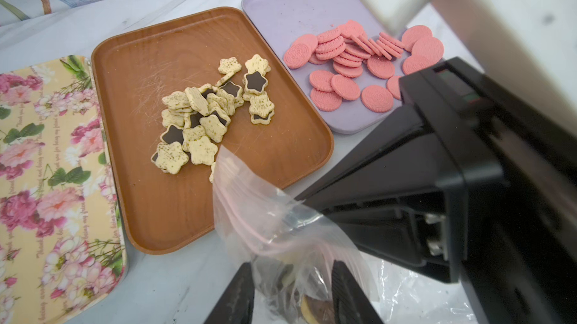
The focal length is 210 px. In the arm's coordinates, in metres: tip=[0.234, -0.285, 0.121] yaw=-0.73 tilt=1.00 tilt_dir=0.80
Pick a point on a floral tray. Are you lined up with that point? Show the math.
Floral tray: at (42, 166)
Where the gripper would land if it went straight down: (287, 280)
Offset right in the image ~ -0.256 m
Offset up in the image ~ 0.098 m
Image right, in the arm's axes = (cos(yaw), sin(yaw)) = (cos(-0.73), sin(-0.73)) = (0.745, -0.667)
Image up, in the arm's axes = (-sin(yaw), cos(yaw)) = (0.667, 0.745)
Move = offset right * image right + offset up * image up = -0.256 * (0.745, -0.667) + 0.098 * (0.667, 0.745) = (-0.125, 0.244) m
Target = tip + move = (0.234, -0.285) + (-0.125, 0.244) = (0.109, -0.041) m
Length of the move = sqrt((-0.125)**2 + 0.244**2) = 0.274 m
Lined up (within 0.02 m)? 0.274 >= 0.02, so no
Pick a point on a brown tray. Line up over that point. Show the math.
Brown tray: at (164, 205)
Where the gripper would land if it went straight down: (287, 280)
Offset right in the image ~ -0.122 m
Offset up in the image ~ 0.061 m
Image right, in the arm's axes = (cos(yaw), sin(yaw)) = (cos(-0.73), sin(-0.73)) = (0.745, -0.667)
Image up, in the arm's axes = (-sin(yaw), cos(yaw)) = (0.667, 0.745)
Move = offset right * image right + offset up * image up = -0.122 * (0.745, -0.667) + 0.061 * (0.667, 0.745) = (-0.050, 0.127) m
Target = tip + move = (0.234, -0.285) + (-0.050, 0.127) = (0.184, -0.158) m
Length of the move = sqrt((-0.050)**2 + 0.127**2) = 0.136 m
Lined up before moving (within 0.02 m)? 0.136 >= 0.02, so no
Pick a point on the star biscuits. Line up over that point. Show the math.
Star biscuits: at (197, 117)
Where the gripper would land if it went straight down: (287, 280)
Offset right in the image ~ -0.102 m
Offset up in the image ~ 0.148 m
Image right, in the arm's axes = (cos(yaw), sin(yaw)) = (cos(-0.73), sin(-0.73)) = (0.745, -0.667)
Image up, in the arm's axes = (-sin(yaw), cos(yaw)) = (0.667, 0.745)
Move = offset right * image right + offset up * image up = -0.102 * (0.745, -0.667) + 0.148 * (0.667, 0.745) = (0.023, 0.178) m
Target = tip + move = (0.234, -0.285) + (0.023, 0.178) = (0.257, -0.107) m
Length of the move = sqrt(0.023**2 + 0.178**2) = 0.179 m
Lined up before moving (within 0.02 m)? 0.179 >= 0.02, so no
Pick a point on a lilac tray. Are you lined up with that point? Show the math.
Lilac tray: at (296, 4)
Where the gripper would land if it went straight down: (287, 280)
Offset right in the image ~ 0.012 m
Offset up in the image ~ 0.404 m
Image right, in the arm's axes = (cos(yaw), sin(yaw)) = (cos(-0.73), sin(-0.73)) = (0.745, -0.667)
Image up, in the arm's axes = (-sin(yaw), cos(yaw)) = (0.667, 0.745)
Move = offset right * image right + offset up * image up = 0.012 * (0.745, -0.667) + 0.404 * (0.667, 0.745) = (0.278, 0.293) m
Target = tip + move = (0.234, -0.285) + (0.278, 0.293) = (0.512, 0.008) m
Length of the move = sqrt(0.278**2 + 0.293**2) = 0.404 m
Lined up (within 0.02 m)? 0.404 >= 0.02, so no
